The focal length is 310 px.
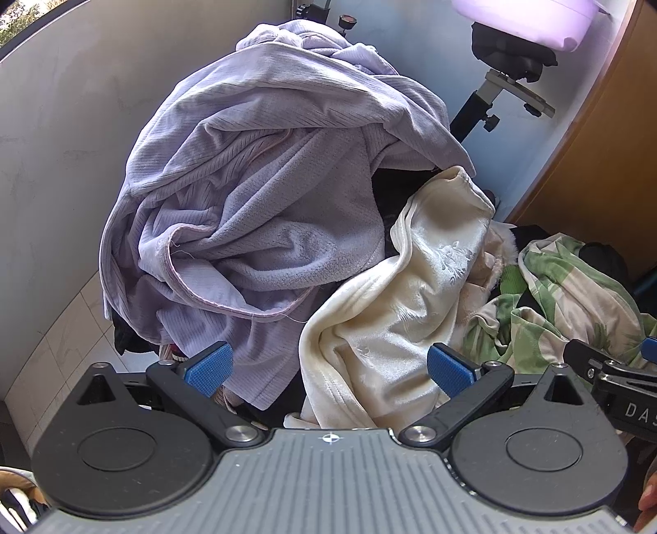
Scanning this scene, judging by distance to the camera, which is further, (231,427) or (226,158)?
(226,158)

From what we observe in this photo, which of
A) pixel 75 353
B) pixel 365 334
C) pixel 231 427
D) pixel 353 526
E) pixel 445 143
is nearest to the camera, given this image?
pixel 353 526

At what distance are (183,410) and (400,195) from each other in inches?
14.44

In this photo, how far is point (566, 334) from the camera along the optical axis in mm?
272

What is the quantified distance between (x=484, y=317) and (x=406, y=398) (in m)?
0.138

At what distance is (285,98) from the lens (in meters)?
0.283

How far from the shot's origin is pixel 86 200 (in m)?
0.892

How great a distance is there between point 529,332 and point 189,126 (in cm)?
45.0

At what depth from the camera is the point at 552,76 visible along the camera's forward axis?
533mm

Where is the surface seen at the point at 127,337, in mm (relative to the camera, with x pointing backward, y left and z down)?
(-445, 359, 121)

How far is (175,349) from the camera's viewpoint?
1.179 ft

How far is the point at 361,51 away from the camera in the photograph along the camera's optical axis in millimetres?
347

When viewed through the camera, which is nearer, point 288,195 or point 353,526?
point 353,526

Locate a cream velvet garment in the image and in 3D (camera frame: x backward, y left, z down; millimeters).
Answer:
[394, 304], at (-310, -67, 36)

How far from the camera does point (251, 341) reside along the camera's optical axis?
0.316 meters

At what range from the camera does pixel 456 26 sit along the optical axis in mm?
720

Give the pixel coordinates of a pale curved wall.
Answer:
[62, 156]

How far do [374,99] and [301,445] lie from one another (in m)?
0.316

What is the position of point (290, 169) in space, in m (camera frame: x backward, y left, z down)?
(-0.300, 0.041, -0.103)

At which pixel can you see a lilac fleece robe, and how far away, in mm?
(263, 197), 302 mm
